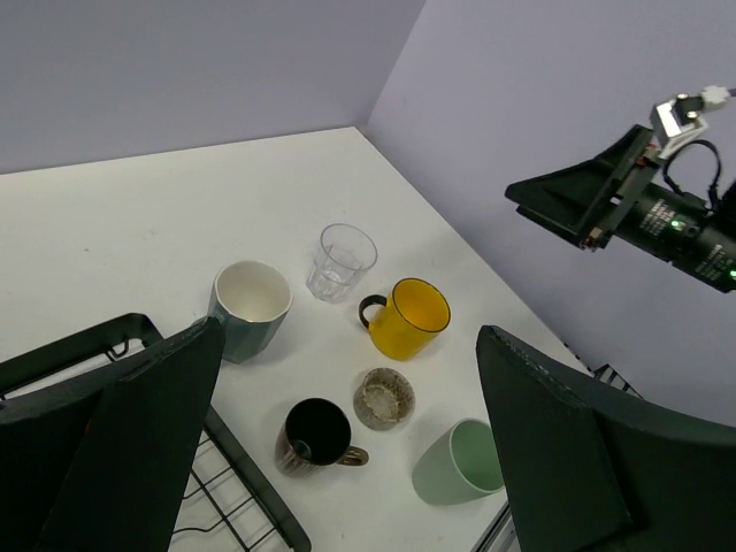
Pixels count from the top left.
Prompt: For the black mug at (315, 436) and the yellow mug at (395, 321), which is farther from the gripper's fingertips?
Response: yellow mug

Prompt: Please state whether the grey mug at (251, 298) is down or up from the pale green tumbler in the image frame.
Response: up

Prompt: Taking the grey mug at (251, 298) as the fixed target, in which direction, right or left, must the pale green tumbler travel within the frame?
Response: left

